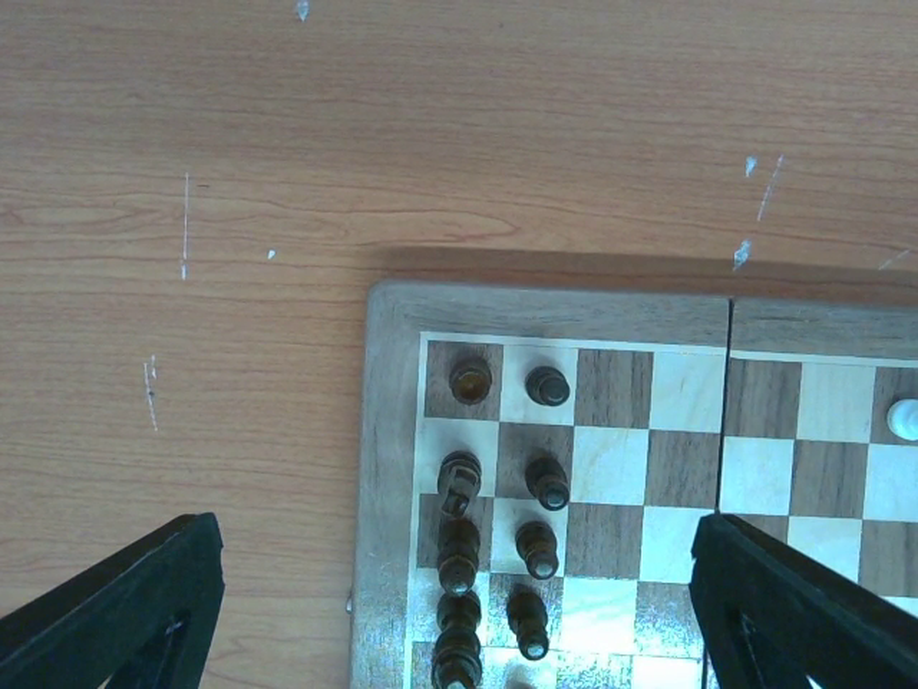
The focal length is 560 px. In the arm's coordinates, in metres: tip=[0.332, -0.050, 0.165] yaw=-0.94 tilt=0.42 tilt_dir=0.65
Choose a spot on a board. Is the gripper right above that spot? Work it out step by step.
Board: pixel (651, 366)
Spot straight below the gripper: (460, 430)
Error right in the picture ≈ 0.075 m
Error up in the picture ≈ 0.025 m
Picture right, in the arm's axes = (cos(yaw), sin(yaw)) = (cos(-0.94), sin(-0.94)) = (0.590, -0.808)
Picture up, in the arm's axes = (-sin(yaw), cos(yaw)) = (0.808, 0.590)
Move = error right × picture right + error up × picture up = 0.075 × (0.590, -0.808) + 0.025 × (0.808, 0.590) = (0.064, -0.046) m
New position = tip + move = (0.332, -0.050) + (0.064, -0.046) = (0.396, -0.096) m
Distance to move = √(0.064² + (-0.046)²) = 0.079 m
Lined up (within 0.02 m)? 0.079 ≥ 0.02, so no
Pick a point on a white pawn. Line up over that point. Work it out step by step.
White pawn: pixel (904, 412)
Spot straight below the gripper: (460, 430)
Error right in the picture ≈ 0.171 m
Error up in the picture ≈ 0.007 m
Picture right, in the arm's axes = (cos(yaw), sin(yaw)) = (cos(-0.94), sin(-0.94)) = (0.590, -0.808)
Picture up, in the arm's axes = (-sin(yaw), cos(yaw)) = (0.808, 0.590)
Move = error right × picture right + error up × picture up = 0.171 × (0.590, -0.808) + 0.007 × (0.808, 0.590) = (0.107, -0.134) m
New position = tip + move = (0.332, -0.050) + (0.107, -0.134) = (0.439, -0.184) m
Distance to move = √(0.107² + (-0.134)²) = 0.171 m
Already lined up (within 0.02 m)? 0.171 ≥ 0.02, so no
